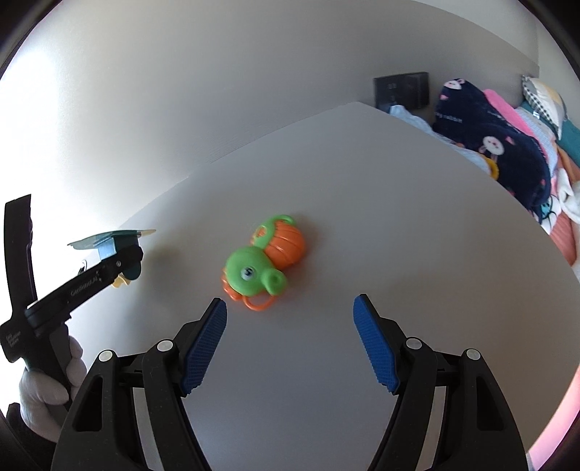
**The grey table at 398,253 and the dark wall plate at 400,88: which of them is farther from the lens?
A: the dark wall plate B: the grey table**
A

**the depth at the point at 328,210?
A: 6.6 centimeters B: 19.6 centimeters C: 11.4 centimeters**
B

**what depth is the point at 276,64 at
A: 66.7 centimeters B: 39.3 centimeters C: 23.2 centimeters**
C

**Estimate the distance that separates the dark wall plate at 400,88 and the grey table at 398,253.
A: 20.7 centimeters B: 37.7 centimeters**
B

